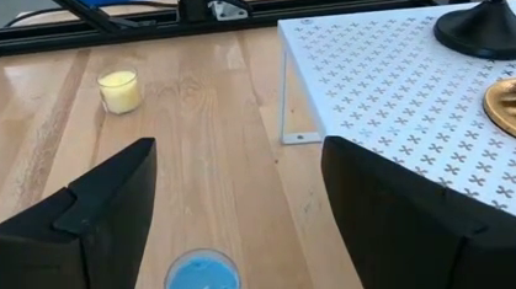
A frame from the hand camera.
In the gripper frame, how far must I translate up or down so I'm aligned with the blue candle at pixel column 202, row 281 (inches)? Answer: down: 6.4
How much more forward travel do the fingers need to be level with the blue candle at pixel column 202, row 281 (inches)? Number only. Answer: 4.3
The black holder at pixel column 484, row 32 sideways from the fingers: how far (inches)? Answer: right: 7.6
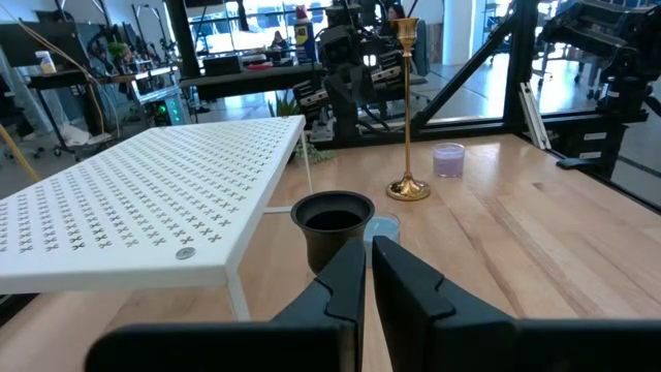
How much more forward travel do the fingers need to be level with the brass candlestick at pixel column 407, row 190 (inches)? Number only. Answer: 14.6
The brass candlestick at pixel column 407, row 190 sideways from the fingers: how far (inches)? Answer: right: 3.9
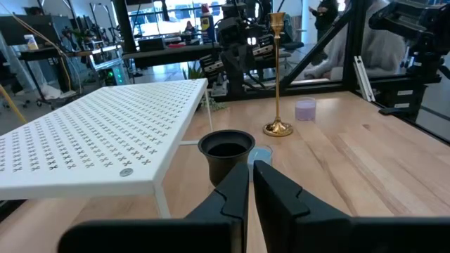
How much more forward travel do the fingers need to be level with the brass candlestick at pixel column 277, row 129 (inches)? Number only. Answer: 14.6
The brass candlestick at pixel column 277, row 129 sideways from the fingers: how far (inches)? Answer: right: 3.9
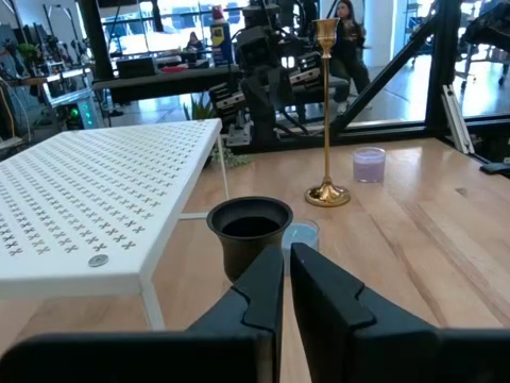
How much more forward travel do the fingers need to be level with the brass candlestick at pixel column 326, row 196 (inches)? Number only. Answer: 14.6
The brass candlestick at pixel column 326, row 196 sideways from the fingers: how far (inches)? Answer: right: 3.9
